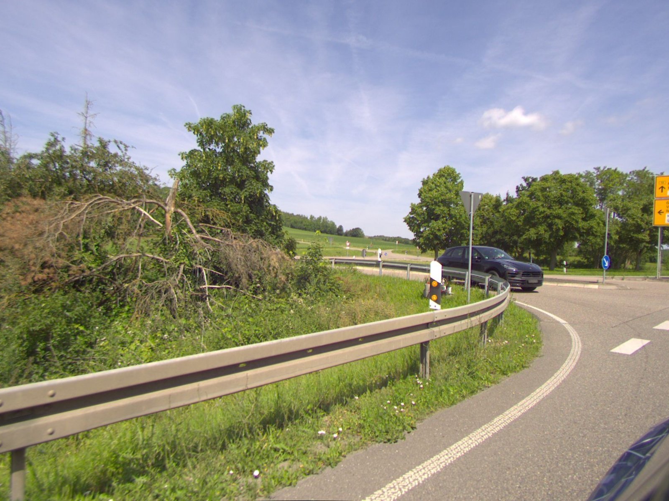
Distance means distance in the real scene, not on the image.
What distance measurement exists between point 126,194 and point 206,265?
353 cm

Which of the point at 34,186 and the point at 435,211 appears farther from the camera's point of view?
the point at 435,211

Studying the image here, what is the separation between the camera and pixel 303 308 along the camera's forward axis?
1002cm

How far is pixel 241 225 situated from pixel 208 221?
1.91m

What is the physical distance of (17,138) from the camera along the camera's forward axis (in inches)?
688

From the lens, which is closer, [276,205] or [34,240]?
[34,240]

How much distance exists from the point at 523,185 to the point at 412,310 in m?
50.6

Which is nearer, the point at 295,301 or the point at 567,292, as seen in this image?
the point at 295,301

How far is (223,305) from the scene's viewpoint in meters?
12.8

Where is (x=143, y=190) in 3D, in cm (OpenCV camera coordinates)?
(-631, -192, 1330)

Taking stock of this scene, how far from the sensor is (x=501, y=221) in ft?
186

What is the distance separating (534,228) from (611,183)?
33562 mm

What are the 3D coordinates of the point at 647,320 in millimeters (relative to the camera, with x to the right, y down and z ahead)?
(6705, 1441, 9440)

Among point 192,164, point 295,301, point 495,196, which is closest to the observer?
point 295,301

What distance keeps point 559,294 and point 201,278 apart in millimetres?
12195

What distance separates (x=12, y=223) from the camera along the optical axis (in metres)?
8.21

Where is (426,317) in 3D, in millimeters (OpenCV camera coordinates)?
(2245, 1587, 10487)

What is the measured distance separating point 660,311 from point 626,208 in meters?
51.7

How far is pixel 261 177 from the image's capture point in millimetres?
17113

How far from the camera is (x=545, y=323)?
28.7 feet

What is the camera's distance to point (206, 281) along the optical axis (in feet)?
41.3

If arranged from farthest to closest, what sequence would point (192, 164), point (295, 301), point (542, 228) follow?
point (542, 228) → point (192, 164) → point (295, 301)

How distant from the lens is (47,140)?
11.8 metres
